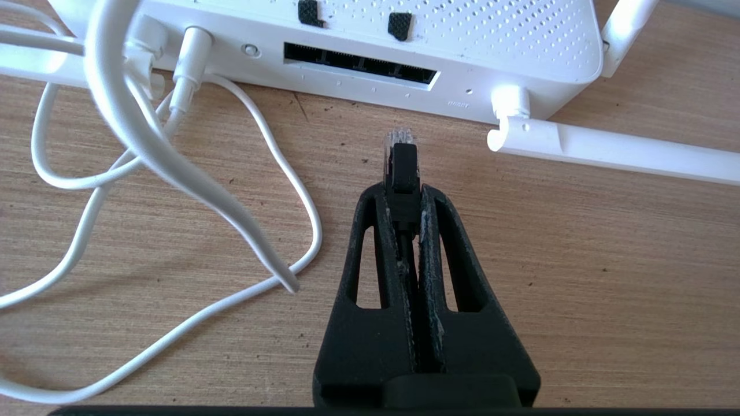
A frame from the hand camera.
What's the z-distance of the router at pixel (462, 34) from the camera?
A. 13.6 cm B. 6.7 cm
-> A.
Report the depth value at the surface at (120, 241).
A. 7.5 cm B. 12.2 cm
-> B.
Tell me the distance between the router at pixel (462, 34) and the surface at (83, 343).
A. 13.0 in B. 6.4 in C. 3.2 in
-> B.
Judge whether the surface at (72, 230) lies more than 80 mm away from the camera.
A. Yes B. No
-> A.
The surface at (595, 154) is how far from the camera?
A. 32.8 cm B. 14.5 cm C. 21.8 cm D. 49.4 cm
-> B.
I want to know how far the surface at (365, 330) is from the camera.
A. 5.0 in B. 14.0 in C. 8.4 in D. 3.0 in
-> D.
